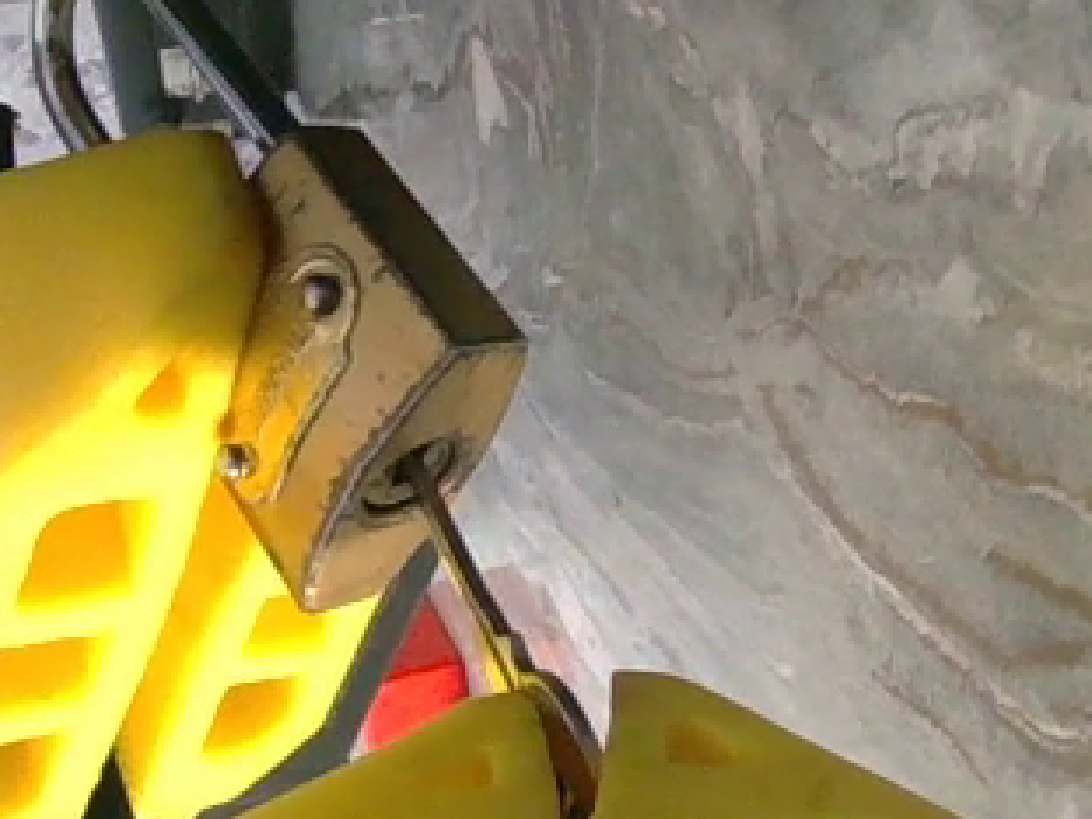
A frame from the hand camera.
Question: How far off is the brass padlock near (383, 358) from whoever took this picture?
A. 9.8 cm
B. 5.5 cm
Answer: A. 9.8 cm

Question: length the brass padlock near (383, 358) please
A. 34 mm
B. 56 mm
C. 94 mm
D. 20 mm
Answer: A. 34 mm

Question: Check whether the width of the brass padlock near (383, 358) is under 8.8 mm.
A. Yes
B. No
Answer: B. No

